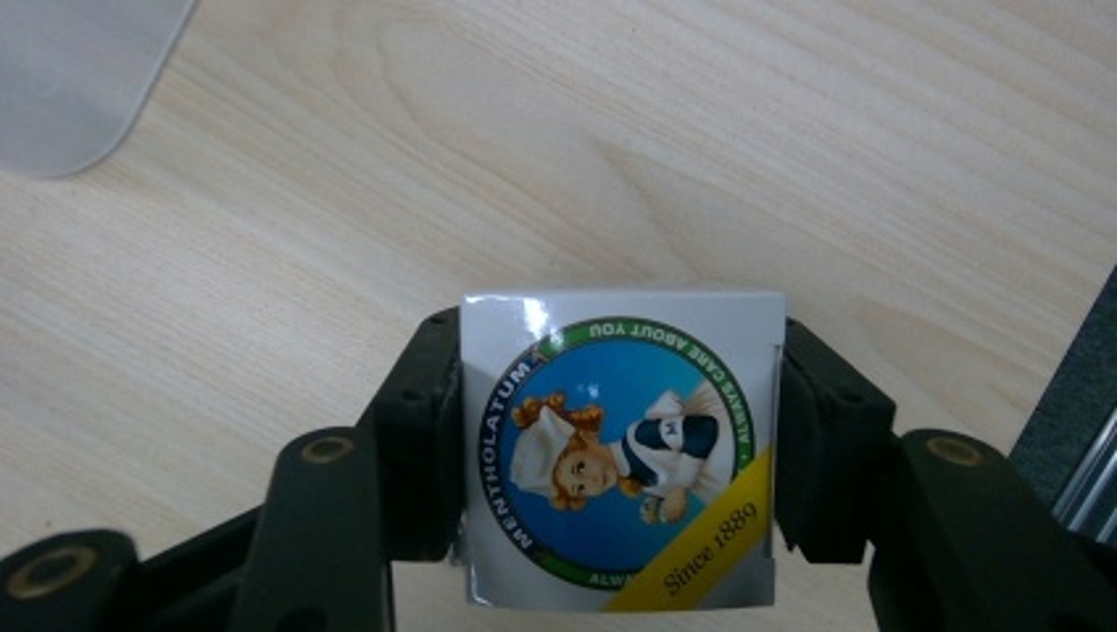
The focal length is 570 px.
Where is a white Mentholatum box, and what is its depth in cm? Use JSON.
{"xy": [623, 377], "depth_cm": 8.0}
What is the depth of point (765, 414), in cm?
8.2
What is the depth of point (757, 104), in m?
0.161
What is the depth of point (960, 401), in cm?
16.2
